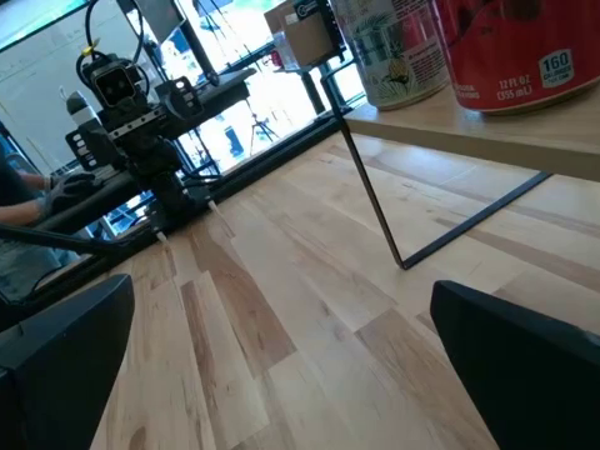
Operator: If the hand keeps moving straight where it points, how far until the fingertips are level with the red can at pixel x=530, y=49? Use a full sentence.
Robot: Looking down the gripper's axis, the fingertips are behind the red can at pixel x=530, y=49 by 8.1 cm.
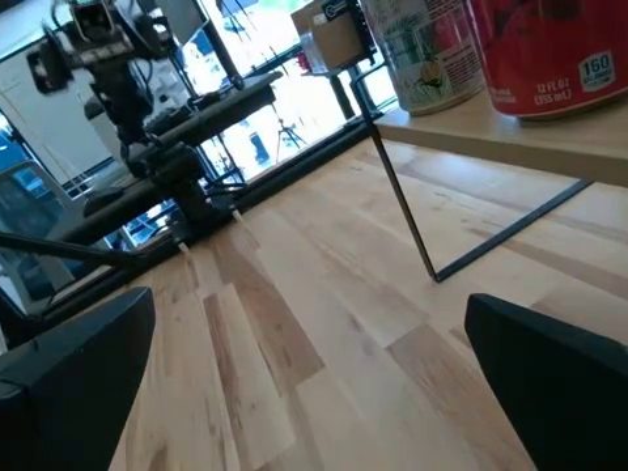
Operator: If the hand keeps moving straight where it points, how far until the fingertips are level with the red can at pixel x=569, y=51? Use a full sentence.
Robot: Looking down the gripper's axis, the fingertips are behind the red can at pixel x=569, y=51 by 8.1 cm.
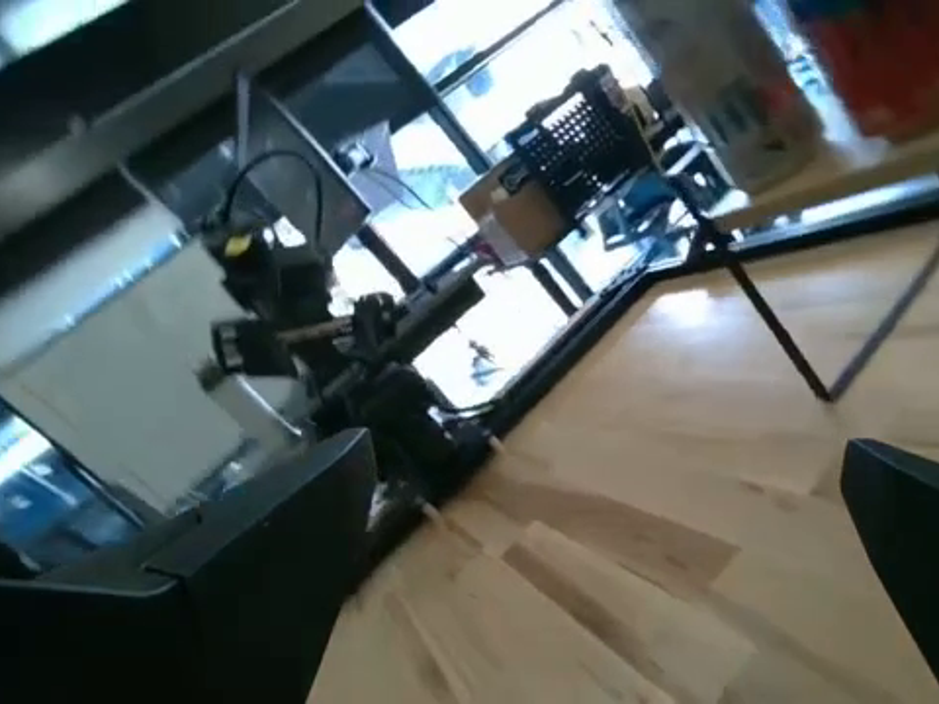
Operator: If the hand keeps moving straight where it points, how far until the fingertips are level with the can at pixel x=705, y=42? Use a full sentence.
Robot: Looking down the gripper's axis, the fingertips are behind the can at pixel x=705, y=42 by 25.7 cm.
